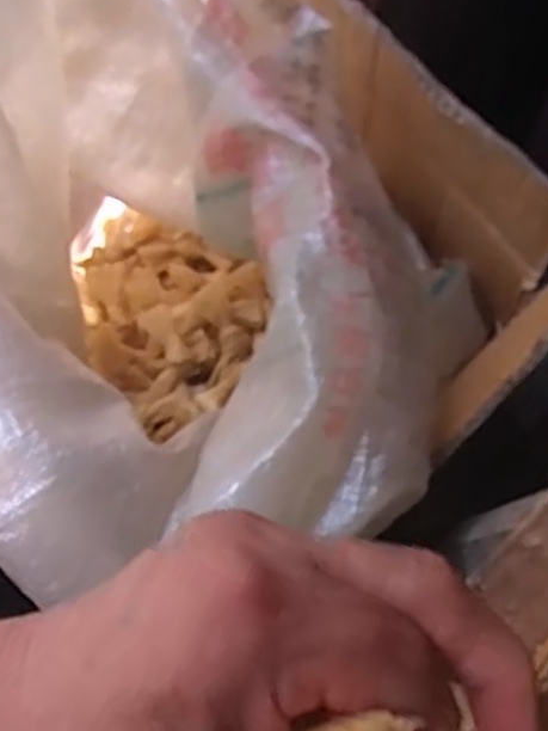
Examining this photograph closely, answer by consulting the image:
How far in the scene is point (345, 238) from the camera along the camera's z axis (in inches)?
15.69

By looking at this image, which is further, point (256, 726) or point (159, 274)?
point (159, 274)

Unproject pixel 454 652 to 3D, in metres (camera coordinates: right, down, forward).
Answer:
(0.039, 0.063, 0.186)

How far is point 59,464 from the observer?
37.3cm

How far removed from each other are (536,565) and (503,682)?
161 millimetres

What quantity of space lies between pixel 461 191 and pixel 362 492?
0.813ft

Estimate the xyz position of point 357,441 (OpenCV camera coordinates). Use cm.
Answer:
(3.8, 3.5, 39.0)

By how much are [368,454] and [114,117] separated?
30.3 centimetres

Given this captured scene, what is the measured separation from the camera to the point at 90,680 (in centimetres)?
16.0

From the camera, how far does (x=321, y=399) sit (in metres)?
0.366

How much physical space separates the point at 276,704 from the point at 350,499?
8.95 inches

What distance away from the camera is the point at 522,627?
0.334 m

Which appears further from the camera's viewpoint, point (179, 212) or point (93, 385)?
point (179, 212)

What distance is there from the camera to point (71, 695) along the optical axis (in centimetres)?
16.1

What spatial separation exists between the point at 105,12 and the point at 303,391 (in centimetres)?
30.5

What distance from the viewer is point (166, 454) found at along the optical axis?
39.7 centimetres

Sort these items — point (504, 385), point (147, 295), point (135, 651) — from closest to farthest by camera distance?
point (135, 651) → point (504, 385) → point (147, 295)

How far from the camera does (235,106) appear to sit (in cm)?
43.9

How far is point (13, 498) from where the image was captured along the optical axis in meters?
0.369

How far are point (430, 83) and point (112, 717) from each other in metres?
0.433

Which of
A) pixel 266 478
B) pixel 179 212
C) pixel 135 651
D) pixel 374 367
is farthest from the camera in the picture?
pixel 179 212

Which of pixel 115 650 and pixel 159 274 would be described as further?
pixel 159 274

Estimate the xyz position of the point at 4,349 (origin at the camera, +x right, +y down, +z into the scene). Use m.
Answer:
(-0.124, -0.007, 0.397)
